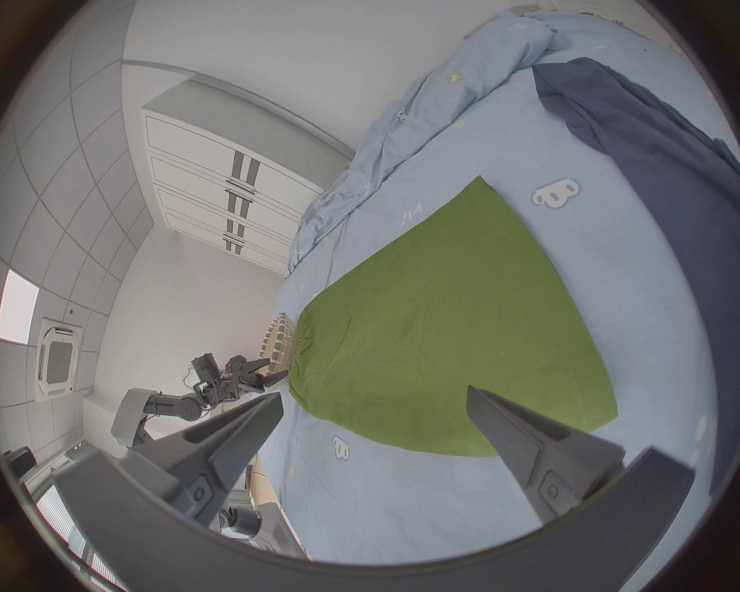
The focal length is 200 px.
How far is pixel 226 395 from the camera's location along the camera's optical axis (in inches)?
14.60

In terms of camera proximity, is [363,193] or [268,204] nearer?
[363,193]

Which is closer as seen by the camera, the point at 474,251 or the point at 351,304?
the point at 474,251

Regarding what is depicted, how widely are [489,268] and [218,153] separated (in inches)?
63.81

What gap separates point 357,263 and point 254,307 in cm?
268.2

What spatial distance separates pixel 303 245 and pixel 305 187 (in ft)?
1.82

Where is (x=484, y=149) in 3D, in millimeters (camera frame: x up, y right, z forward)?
(226, 177, 237)

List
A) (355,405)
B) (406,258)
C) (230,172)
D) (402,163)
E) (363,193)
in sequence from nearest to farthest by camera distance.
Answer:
(355,405)
(406,258)
(402,163)
(363,193)
(230,172)

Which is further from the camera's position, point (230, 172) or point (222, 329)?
point (222, 329)

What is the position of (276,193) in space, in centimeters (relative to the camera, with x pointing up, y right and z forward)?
(74.6, -67.6, 127.0)

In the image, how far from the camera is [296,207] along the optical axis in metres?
1.39

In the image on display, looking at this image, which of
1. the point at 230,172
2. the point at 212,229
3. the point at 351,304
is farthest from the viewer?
the point at 212,229

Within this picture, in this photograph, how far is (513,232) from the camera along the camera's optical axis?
169 millimetres

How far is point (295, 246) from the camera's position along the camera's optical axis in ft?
3.50

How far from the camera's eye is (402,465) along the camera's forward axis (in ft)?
0.58

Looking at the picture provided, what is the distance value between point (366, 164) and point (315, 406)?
63.4 centimetres

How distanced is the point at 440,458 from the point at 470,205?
0.28m

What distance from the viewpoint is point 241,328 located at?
2641mm

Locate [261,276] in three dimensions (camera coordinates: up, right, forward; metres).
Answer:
(0.267, -1.421, 2.440)

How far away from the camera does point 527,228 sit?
160 millimetres

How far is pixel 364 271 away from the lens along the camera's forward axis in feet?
1.18

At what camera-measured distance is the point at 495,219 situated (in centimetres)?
19.1

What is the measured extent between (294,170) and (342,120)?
1.838 feet
